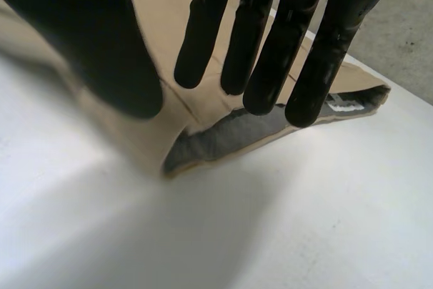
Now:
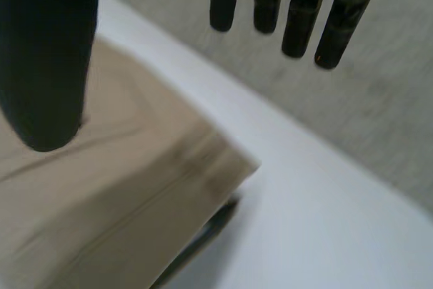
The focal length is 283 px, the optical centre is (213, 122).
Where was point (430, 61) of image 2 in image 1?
out of view
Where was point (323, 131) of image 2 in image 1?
out of view
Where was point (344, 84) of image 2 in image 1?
out of view
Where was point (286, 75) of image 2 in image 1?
[418, 48]
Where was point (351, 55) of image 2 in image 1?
out of view
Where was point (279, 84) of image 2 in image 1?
[407, 59]
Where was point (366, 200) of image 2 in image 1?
out of view
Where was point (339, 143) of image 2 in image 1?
out of view
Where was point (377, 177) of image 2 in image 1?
out of view
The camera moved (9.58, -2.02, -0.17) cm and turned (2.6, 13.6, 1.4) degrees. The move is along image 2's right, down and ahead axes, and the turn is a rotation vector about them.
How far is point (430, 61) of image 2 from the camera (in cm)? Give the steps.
Match in image 1: out of view, so can't triangulate
Depth by eye ≈ 51.6 cm
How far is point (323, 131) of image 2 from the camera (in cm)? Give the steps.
Match in image 1: out of view, so can't triangulate
Depth by eye ≈ 62.7 cm
